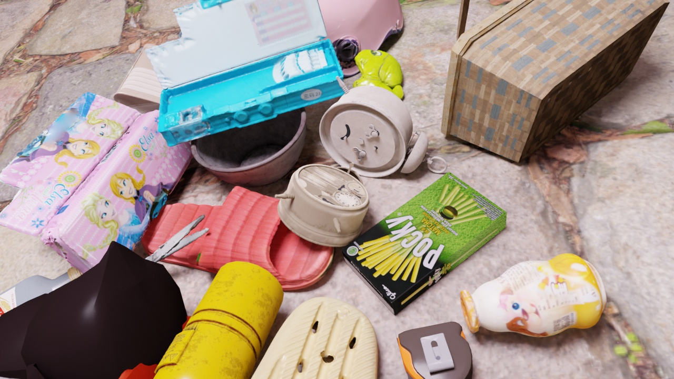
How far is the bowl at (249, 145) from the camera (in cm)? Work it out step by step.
Edges: (191, 153), (306, 119)
Physical span across the line of sight ≈ 15.0 cm
Span in pixels = sqrt((306 - 191)^2 + (153 - 119)^2) = 120 px
Focal length ≈ 480 px
Depth = focal length * physical span / span in pixels = 480 * 15.0 / 120 = 60.0 cm
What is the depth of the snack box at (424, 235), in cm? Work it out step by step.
Edges: (365, 284), (480, 193)
Physical span across the line of sight ≈ 14.8 cm
Span in pixels = sqrt((480 - 365)^2 + (284 - 193)^2) = 147 px
Depth = focal length * physical span / span in pixels = 480 * 14.8 / 147 = 48.3 cm
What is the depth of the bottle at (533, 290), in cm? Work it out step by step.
Edges: (463, 314), (603, 285)
Physical span across the line of sight ≈ 12.0 cm
Span in pixels = sqrt((603 - 463)^2 + (314 - 285)^2) = 143 px
Depth = focal length * physical span / span in pixels = 480 * 12.0 / 143 = 40.3 cm
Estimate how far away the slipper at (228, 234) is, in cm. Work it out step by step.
Edges: (152, 221), (330, 264)
Physical span across the line of sight ≈ 20.3 cm
Span in pixels = sqrt((330 - 152)^2 + (264 - 221)^2) = 183 px
Depth = focal length * physical span / span in pixels = 480 * 20.3 / 183 = 53.2 cm
